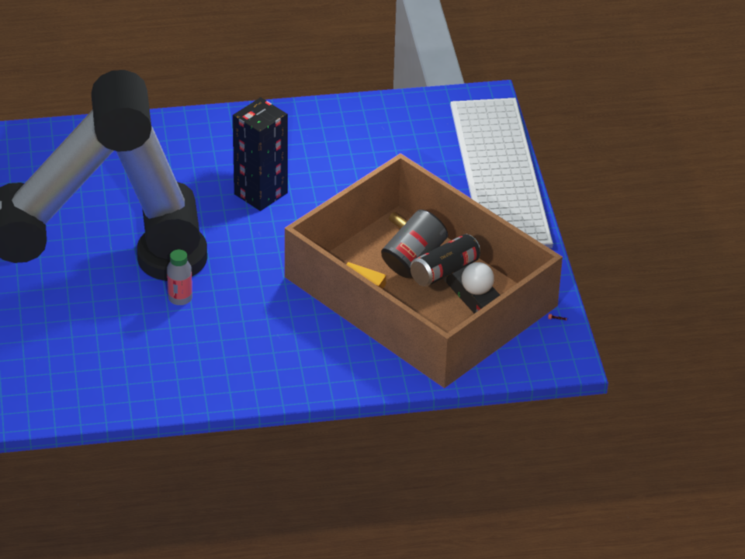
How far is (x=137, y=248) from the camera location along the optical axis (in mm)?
4522

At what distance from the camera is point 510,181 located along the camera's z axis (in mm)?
4710

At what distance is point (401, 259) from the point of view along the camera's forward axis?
444.6 centimetres

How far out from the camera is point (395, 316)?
432.0 centimetres

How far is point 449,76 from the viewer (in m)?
5.862

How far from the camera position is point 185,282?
4427 millimetres

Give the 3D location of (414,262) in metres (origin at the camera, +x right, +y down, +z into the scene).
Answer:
(0.073, -0.031, 4.362)

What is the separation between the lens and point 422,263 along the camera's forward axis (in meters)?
4.347

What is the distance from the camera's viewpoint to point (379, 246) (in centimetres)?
458.3

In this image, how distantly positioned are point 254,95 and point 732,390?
1.534 metres

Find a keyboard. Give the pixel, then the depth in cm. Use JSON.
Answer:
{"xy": [500, 164], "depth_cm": 474.3}

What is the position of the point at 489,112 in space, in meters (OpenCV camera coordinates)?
(0.229, -0.326, 4.858)

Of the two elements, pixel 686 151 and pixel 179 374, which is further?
pixel 686 151

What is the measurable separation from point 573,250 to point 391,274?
1.515 m

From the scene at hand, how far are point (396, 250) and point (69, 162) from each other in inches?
23.90

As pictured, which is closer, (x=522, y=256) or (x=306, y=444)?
(x=522, y=256)

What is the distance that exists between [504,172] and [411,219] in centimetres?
31.1

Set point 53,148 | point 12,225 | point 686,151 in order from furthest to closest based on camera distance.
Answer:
1. point 686,151
2. point 53,148
3. point 12,225
